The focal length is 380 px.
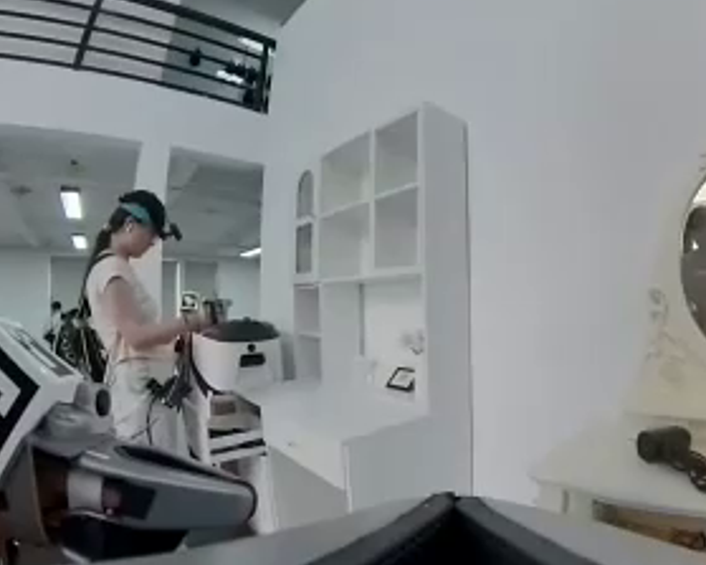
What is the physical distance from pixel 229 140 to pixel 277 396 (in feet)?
7.197

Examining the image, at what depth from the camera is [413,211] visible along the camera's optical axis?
1.432 metres

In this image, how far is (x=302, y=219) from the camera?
200.9cm

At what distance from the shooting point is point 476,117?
1.408 meters

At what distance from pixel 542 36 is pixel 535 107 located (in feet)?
0.950

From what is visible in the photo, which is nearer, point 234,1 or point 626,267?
point 626,267

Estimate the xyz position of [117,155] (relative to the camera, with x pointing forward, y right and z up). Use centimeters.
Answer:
(285.1, -183.8, 97.0)

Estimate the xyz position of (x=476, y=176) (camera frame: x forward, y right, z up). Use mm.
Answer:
(1402, 462, 418)

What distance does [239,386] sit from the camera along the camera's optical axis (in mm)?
2220

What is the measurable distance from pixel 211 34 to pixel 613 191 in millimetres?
3660

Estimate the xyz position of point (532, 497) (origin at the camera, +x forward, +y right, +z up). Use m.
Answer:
(1.111, 0.598, -0.759)

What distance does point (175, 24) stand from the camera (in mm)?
3068

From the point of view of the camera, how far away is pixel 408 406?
136.0cm

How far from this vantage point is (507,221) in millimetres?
1276

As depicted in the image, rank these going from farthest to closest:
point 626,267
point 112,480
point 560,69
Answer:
1. point 560,69
2. point 626,267
3. point 112,480

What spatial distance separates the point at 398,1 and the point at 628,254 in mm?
1861

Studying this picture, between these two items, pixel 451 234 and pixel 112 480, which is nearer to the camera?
pixel 112 480

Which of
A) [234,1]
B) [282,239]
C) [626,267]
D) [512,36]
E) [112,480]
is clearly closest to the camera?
[112,480]

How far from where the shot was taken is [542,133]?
116.0cm

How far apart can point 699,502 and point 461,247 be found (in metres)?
1.119

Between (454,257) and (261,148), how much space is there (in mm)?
2395

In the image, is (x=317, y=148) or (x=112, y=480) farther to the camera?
(x=317, y=148)

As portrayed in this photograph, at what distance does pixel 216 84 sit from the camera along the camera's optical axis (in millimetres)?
3261
